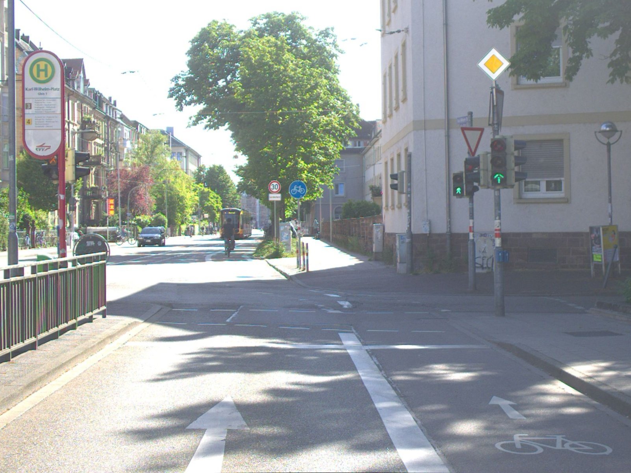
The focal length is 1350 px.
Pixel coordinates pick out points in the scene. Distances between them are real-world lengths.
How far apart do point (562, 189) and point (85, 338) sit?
69.1 ft

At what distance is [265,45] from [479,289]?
4204 cm

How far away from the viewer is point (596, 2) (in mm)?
29714

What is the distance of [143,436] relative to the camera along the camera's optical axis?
9.90 m

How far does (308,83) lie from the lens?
6469 centimetres

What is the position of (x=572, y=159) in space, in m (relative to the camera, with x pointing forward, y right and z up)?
(35.29, 6.71, 2.01)

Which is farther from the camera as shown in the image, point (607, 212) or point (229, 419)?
point (607, 212)

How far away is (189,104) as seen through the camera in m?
73.7

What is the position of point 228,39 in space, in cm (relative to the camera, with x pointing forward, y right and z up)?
(7593, -488, 1102)

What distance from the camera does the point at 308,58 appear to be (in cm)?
7515

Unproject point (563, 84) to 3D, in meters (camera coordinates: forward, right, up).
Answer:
(35.34, 6.49, 3.96)

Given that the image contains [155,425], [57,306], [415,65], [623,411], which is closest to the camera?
[155,425]

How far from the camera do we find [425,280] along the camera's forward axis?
114 feet

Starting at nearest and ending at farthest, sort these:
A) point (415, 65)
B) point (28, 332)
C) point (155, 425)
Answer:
point (155, 425)
point (28, 332)
point (415, 65)

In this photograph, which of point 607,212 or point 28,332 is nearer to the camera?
point 28,332

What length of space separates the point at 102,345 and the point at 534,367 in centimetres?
509

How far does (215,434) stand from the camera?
32.4 feet

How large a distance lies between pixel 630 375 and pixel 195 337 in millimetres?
7550

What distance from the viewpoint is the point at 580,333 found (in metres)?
19.4

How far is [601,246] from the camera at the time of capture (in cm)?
3481

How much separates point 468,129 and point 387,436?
88.2 feet

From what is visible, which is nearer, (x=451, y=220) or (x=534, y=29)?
(x=534, y=29)

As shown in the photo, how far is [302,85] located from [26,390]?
54687 mm
